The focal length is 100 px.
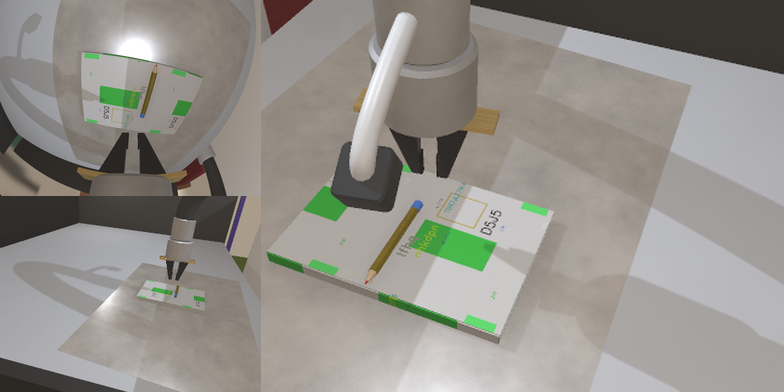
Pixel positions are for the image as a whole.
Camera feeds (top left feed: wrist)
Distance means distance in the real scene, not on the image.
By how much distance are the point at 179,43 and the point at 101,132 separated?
25.6cm

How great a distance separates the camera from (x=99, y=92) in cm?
17.1

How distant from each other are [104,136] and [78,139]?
9.6 centimetres

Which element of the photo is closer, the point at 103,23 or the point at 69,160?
the point at 103,23

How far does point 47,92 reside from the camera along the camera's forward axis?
191mm

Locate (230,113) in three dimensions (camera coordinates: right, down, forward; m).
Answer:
(0.309, 0.048, 0.200)

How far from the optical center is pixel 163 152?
283 millimetres

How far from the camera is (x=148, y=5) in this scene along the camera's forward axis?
107 mm

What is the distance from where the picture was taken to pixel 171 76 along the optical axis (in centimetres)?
15.0

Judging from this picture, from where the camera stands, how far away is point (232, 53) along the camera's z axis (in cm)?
12.3

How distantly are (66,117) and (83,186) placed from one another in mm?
442

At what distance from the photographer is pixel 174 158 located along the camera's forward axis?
1.002 feet

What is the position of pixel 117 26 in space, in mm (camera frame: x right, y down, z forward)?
(-21, -109, 127)

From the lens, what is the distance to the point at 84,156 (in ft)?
1.08

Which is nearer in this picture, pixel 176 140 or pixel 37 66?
pixel 37 66

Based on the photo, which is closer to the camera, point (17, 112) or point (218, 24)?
point (218, 24)

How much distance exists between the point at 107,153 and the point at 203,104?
317 millimetres

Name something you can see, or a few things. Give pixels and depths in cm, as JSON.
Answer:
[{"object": "book", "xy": [127, 90], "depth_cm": 16.7}, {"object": "pencil", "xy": [149, 92], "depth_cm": 15.7}]
